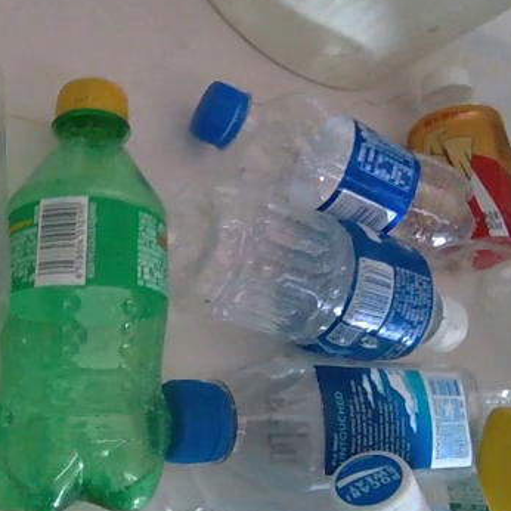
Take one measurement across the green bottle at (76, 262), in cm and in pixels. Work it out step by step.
Physical size: about 15.9 cm
Opposite edges: (74, 501), (79, 79)
Apparent size = sqrt((79 - 74)^2 + (501 - 79)^2) = 422 px
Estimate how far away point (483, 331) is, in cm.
37.1
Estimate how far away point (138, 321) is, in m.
0.195
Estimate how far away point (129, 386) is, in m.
0.190
